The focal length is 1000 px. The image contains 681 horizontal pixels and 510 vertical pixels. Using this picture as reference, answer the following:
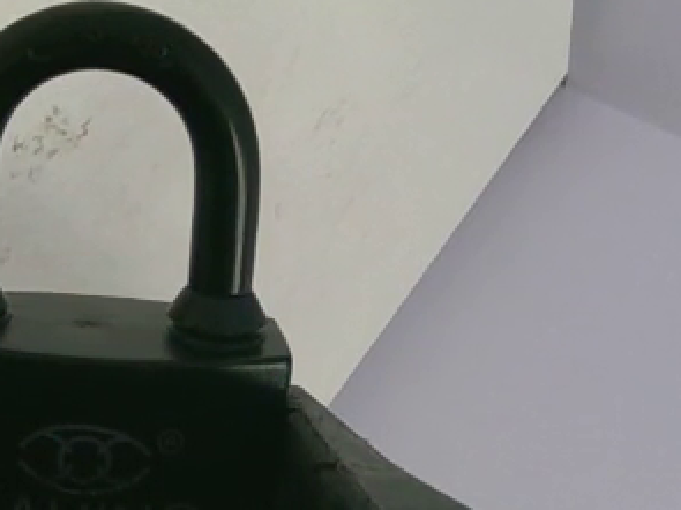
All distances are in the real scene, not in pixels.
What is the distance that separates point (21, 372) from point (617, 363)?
79.2 centimetres

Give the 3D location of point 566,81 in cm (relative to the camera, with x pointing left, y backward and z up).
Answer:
(-18.8, -94.0, 14.9)

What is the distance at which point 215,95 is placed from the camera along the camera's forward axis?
12.1 cm

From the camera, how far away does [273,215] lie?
53.1 centimetres

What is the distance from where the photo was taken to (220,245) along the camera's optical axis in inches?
4.98

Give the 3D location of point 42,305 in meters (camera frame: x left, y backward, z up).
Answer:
(0.040, -0.131, -0.007)

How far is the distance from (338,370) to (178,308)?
2.188ft

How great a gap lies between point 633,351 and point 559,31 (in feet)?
0.853

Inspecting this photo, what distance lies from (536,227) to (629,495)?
230 millimetres

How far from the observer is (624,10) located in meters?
0.803

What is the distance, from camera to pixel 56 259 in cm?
37.7

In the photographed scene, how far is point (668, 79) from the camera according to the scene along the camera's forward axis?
854 mm

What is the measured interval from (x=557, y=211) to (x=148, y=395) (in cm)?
82.2

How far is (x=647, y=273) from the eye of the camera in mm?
885

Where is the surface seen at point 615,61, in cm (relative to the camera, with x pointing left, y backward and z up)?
(-20.9, -86.6, 15.3)

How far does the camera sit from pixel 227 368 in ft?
0.395

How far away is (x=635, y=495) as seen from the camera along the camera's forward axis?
2.705 ft

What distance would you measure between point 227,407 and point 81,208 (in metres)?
0.272
